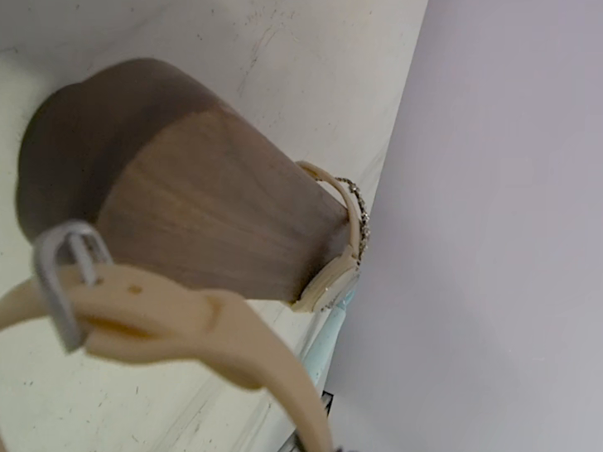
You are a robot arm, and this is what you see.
Q1. Checking: how far is the surface at (569,287) from my camera right now in inches?
A1. 30.0 inches

Q2. Give me the range from the camera to the surface at (293,9). (Unit: inches)
A2. 13.8 inches

Q3. Is the surface at (252,319) or is the surface at (14,131) the farther one from the camera?
A3. the surface at (14,131)

Q4. the surface at (243,233) or the surface at (398,314) nearer to camera
A4. the surface at (243,233)

